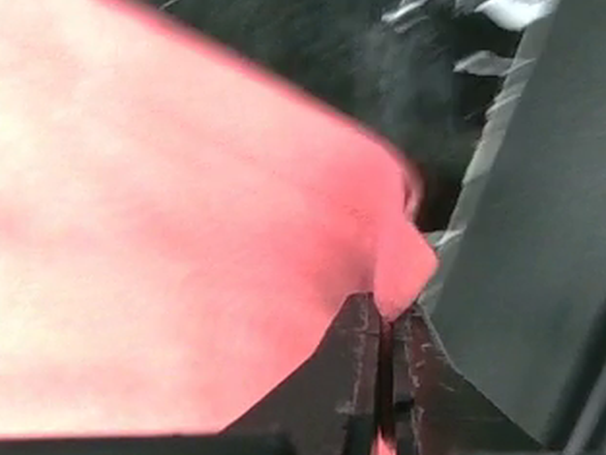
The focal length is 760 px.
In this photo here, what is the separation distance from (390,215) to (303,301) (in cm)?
2.6

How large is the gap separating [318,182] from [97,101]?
49 millimetres

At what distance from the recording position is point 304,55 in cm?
14.8

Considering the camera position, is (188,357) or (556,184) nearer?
(556,184)

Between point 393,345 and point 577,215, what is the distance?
0.167 feet

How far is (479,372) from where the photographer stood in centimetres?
15.2

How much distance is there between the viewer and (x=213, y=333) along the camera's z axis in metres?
0.163

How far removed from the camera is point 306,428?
0.085m

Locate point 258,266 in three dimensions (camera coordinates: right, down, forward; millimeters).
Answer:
(-9, 8, 157)

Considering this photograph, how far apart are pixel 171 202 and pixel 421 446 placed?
95 millimetres

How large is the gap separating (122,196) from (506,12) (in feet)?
0.282

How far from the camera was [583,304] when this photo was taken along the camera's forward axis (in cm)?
14.6

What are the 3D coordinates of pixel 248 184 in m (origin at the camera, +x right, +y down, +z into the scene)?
(-0.011, -0.009, 0.155)

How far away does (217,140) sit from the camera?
0.156 m

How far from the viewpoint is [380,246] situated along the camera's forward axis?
0.148 meters

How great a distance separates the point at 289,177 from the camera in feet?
0.501

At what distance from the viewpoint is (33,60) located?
16.4 centimetres

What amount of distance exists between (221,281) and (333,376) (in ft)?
0.203

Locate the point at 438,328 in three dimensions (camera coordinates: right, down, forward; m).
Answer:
(0.028, 0.020, 0.151)

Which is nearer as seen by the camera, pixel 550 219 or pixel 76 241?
pixel 550 219
